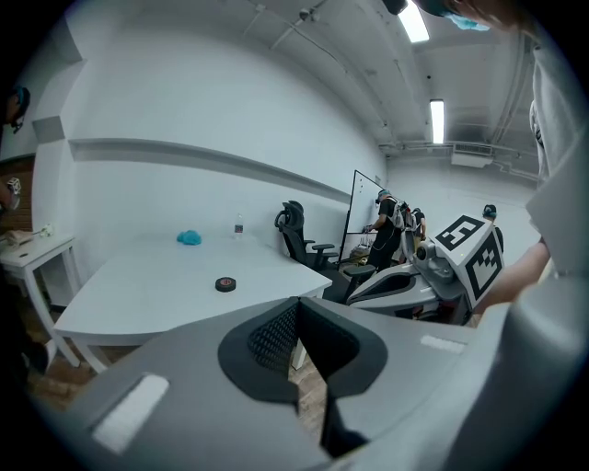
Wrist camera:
Query: Does pixel (328, 186) fall at a range of less than 3 ft from the camera? Reply YES or NO.
Result: NO
Query: Point to any tape, then give the depth in feet. It may not be in the frame, in which case answer "N/A".
Result: (225, 284), 1.5 ft
Query: Please tell me the depth of pixel (207, 262) as seen from the camera.
Result: I'd estimate 2.0 ft.
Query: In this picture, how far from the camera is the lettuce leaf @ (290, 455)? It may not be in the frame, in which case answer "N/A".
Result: N/A
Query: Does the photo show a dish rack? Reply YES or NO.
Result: NO
